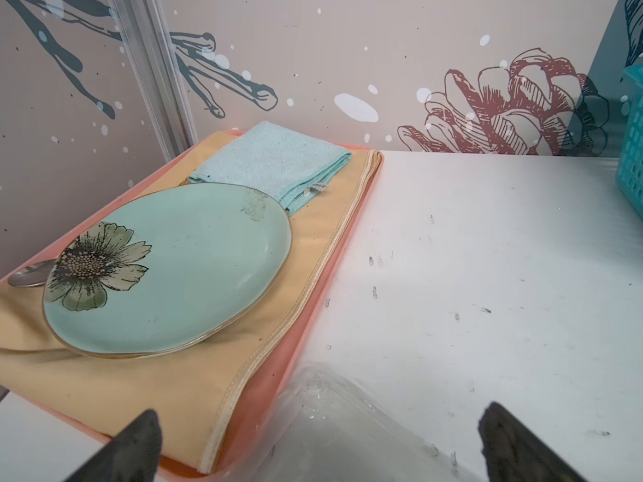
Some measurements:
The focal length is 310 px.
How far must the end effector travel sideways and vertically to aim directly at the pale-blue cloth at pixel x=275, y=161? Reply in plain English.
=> 0.049 metres to the left and 0.004 metres up in the tool frame.
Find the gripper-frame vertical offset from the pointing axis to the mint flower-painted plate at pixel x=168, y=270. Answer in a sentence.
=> For the arm to point straight at the mint flower-painted plate at pixel x=168, y=270, its up/down shift in the gripper's frame is 0.045 metres down.
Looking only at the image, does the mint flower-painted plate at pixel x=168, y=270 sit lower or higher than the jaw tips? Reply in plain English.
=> The mint flower-painted plate at pixel x=168, y=270 is higher in the image.
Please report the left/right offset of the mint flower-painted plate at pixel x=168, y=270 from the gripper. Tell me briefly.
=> Probably 0.123 metres to the left.
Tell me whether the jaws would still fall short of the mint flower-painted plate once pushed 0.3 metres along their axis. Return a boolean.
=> false
